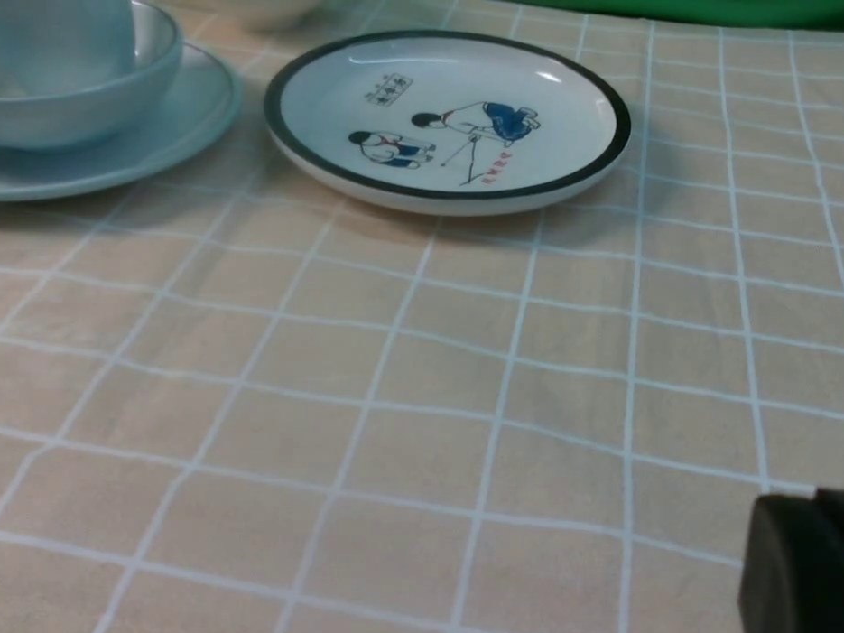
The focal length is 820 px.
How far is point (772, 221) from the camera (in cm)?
42.5
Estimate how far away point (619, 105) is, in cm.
45.7
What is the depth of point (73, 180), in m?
0.371
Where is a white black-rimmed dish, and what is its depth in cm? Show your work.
Position in the image: (445, 123)
Edge pixels: (265, 108), (628, 138)
Span in the image = sqrt((628 - 265)^2 + (138 - 108)^2) = 364 px
Actual span: about 18.8 cm
Distance = focal length * actual span / span in the image = 820 * 18.8 / 364 = 42.4 cm
